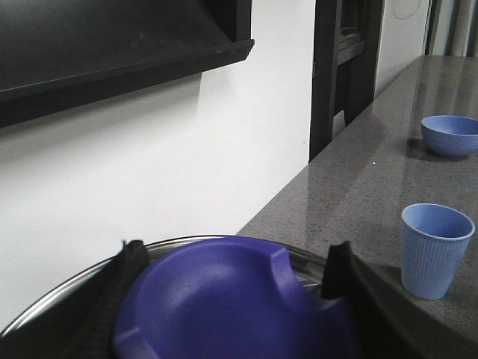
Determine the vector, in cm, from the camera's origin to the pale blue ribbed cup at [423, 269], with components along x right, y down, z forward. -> (22.9, 13.0, 46.2)
